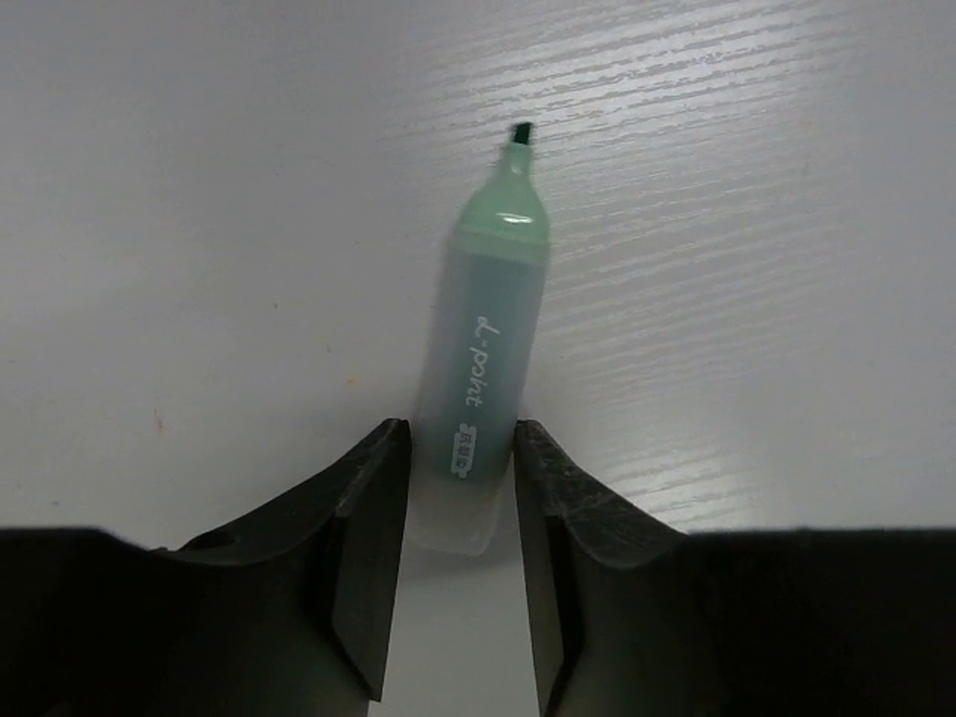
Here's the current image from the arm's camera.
Judging from the image, the pale green marker is about 0.11 m long.
